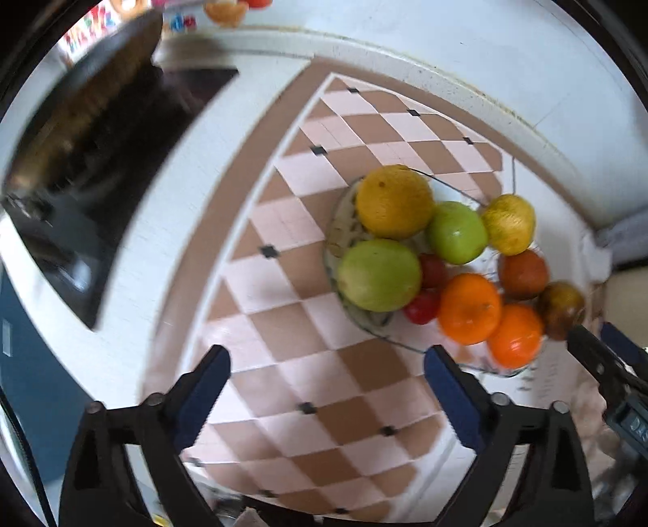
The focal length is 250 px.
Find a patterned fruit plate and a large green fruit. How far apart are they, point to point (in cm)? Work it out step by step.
Patterned fruit plate: pixel (345, 231), depth: about 19.8 cm
Large green fruit: pixel (379, 273), depth: about 15.8 cm
Difference in the image plane: about 3.9 cm
Depth difference = 19.8 - 15.8 = 4.0 cm
Straight-line distance = sqrt(difference in the image plane^2 + depth difference^2) = sqrt(3.9^2 + 4.0^2) = 5.6 cm
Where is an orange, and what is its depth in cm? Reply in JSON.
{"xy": [471, 303], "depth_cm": 16.7}
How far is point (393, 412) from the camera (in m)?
0.201
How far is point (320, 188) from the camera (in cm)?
23.0
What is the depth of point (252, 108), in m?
0.243
